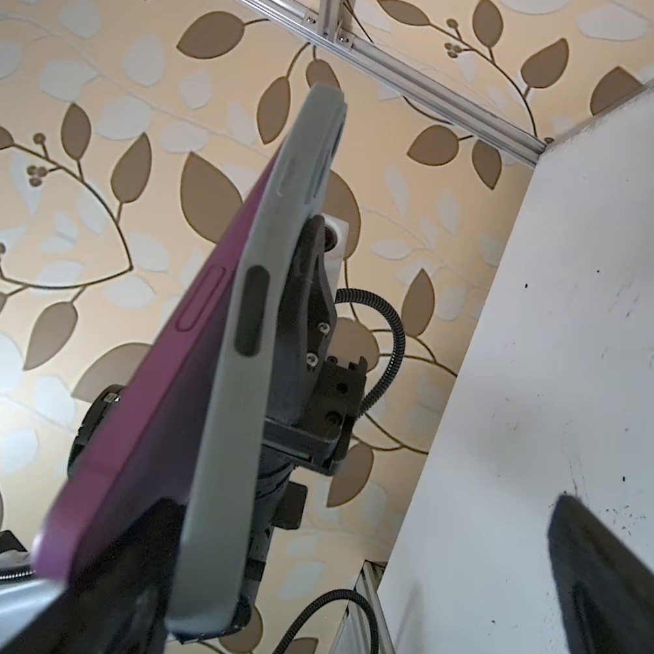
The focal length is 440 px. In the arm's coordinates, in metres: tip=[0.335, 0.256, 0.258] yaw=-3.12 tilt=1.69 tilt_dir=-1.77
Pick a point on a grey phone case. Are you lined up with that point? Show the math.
Grey phone case: at (224, 432)
Where the gripper would land if it went straight down: (360, 521)
Gap right in the image ~ 0.009 m, after correcting for the viewing angle (in raw pixels, the point is left of the landing spot)
Gap up in the image ~ -0.006 m, after correcting for the viewing angle (in raw pixels, the point is above the landing spot)
Image right, in the arm's axes = (cos(yaw), sin(yaw)) = (cos(-3.12), sin(-3.12)) = (-1.000, -0.022)
Image up, in the arm's axes = (-sin(yaw), cos(yaw)) = (0.022, -1.000)
Move = gap right * image right + gap up * image up = 0.009 * (-1.000, -0.022) + (-0.006) * (0.022, -1.000) = (-0.009, 0.006) m
Target = tip + move = (0.335, 0.256) + (-0.009, 0.006) = (0.326, 0.262) m
Length of the move = sqrt((-0.009)**2 + 0.006**2) = 0.011 m
Lined up (within 0.02 m)? 0.011 < 0.02, so yes
